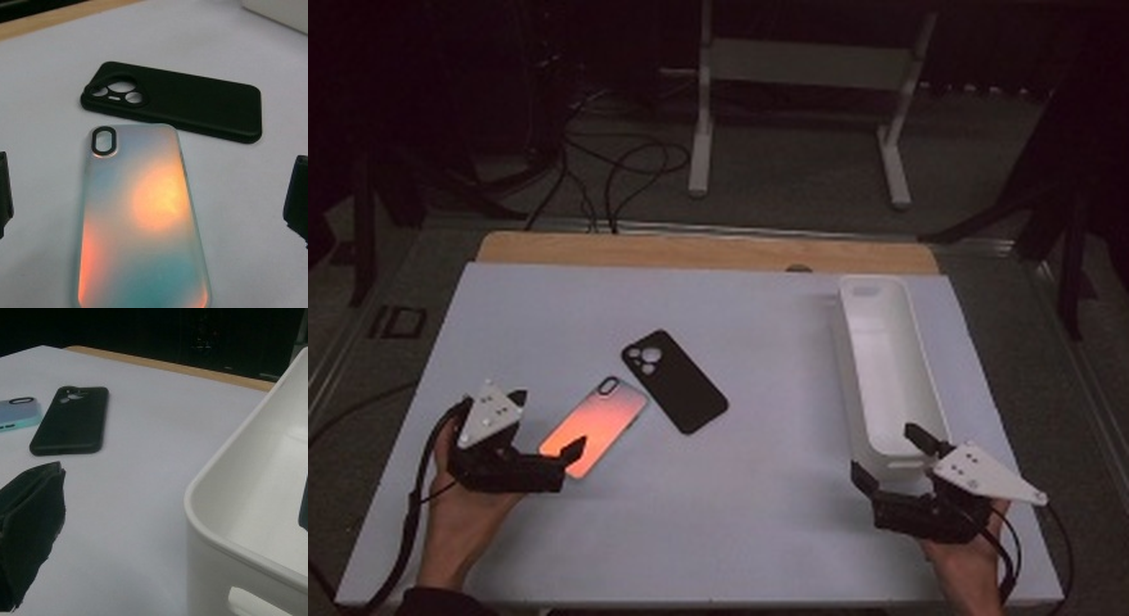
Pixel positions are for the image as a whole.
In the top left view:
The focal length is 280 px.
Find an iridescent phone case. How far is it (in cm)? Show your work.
Pixel: (142, 218)
Opposite edges: (82, 216), (193, 216)
Size in pixels = 193 - 82 = 111 px
Physical size ≈ 7.2 cm
Depth = focal length · physical size / size in pixels = 280 · 7.2 / 111 = 18.2 cm
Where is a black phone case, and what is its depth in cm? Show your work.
Pixel: (177, 98)
Opposite edges: (90, 83), (261, 116)
Size in pixels = √((261 - 90)² + (116 - 83)²) = 174 px
Physical size ≈ 16.0 cm
Depth = focal length · physical size / size in pixels = 280 · 16.0 / 174 = 25.7 cm
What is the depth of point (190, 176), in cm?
21.4
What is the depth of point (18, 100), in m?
0.27
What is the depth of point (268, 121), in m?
0.26
